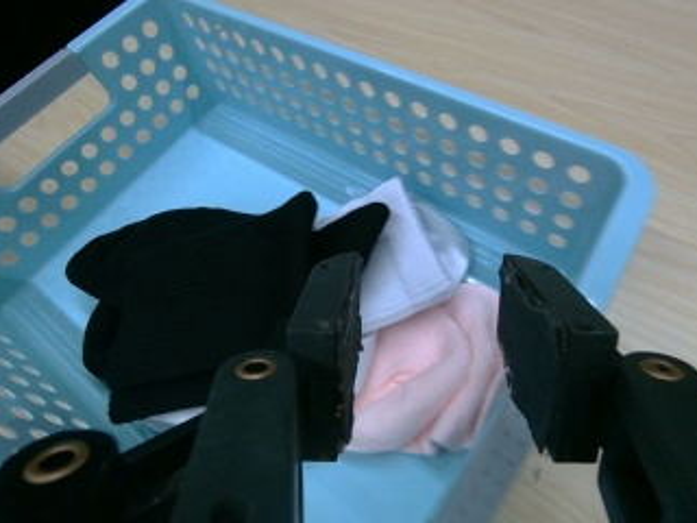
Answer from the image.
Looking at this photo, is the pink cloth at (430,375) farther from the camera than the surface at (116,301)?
No

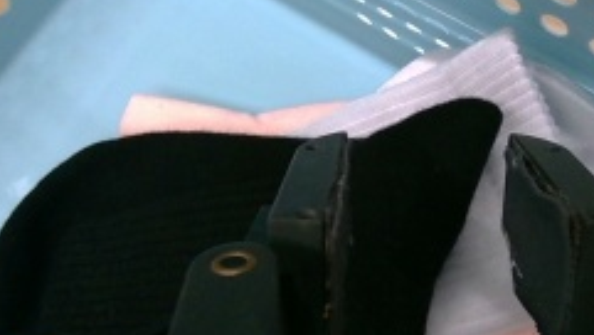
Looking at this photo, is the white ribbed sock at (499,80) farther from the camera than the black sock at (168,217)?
No

